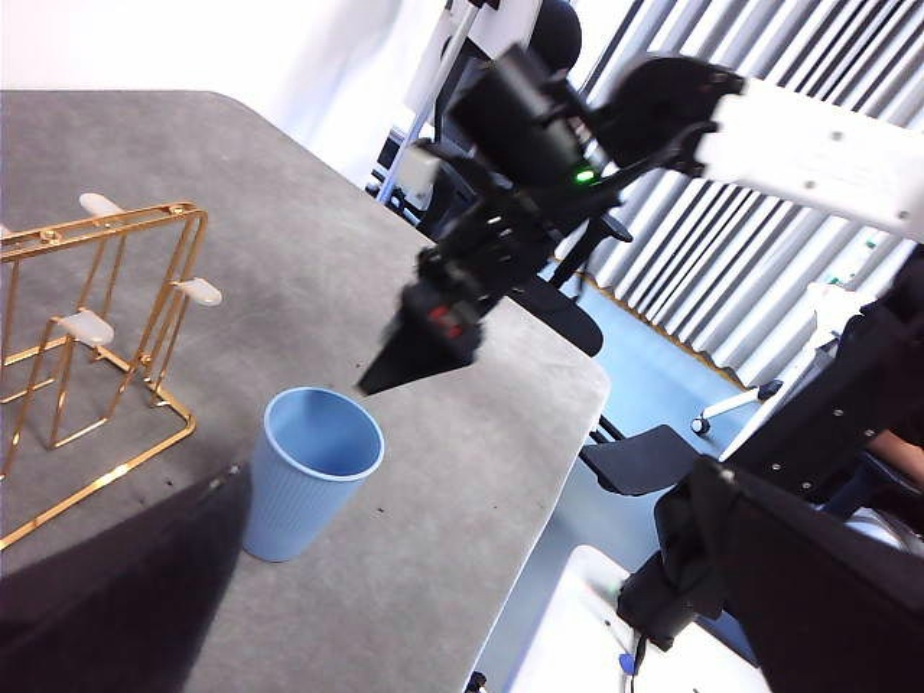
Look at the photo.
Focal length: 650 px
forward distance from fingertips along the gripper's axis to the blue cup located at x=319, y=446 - 308 mm.
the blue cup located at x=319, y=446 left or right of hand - Left.
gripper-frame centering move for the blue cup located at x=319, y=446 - Left: 112 mm / down: 164 mm.
